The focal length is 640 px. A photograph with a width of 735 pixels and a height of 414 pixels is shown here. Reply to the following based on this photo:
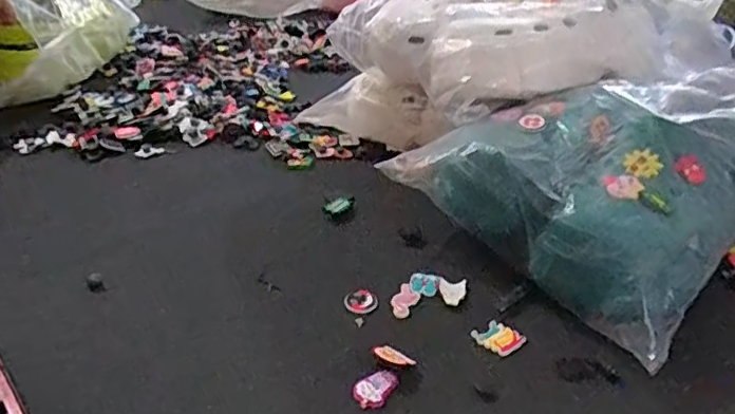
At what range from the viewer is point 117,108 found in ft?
2.65

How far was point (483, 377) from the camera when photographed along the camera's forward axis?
44.3 centimetres

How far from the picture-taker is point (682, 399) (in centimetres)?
43.4

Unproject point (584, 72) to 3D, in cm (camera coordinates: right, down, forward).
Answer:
(20.2, -12.5, 59.4)

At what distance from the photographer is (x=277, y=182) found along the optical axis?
677 mm

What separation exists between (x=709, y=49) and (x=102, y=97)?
31.14 inches

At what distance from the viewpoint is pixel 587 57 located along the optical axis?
0.59 metres

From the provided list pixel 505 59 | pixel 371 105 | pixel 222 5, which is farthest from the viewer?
pixel 222 5

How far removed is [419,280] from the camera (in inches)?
20.95

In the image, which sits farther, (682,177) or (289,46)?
(289,46)

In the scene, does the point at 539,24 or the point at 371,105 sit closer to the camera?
the point at 539,24

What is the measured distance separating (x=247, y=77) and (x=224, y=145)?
177mm

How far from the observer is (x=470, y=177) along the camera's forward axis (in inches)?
20.66

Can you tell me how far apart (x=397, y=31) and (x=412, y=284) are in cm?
27.4

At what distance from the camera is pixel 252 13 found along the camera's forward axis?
48.32 inches

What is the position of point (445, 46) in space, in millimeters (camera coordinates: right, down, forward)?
(71, -147, 587)

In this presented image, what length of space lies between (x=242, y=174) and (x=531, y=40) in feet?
1.07

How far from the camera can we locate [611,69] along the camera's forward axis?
0.62 metres

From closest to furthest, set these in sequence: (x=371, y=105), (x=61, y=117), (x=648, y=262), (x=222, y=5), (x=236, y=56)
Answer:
(x=648, y=262) < (x=371, y=105) < (x=61, y=117) < (x=236, y=56) < (x=222, y=5)

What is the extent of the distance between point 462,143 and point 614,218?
137mm

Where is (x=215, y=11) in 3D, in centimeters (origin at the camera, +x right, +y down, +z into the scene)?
(-28.8, -37.3, 121.5)

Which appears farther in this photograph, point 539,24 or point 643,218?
point 539,24

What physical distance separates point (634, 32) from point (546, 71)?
0.466 ft
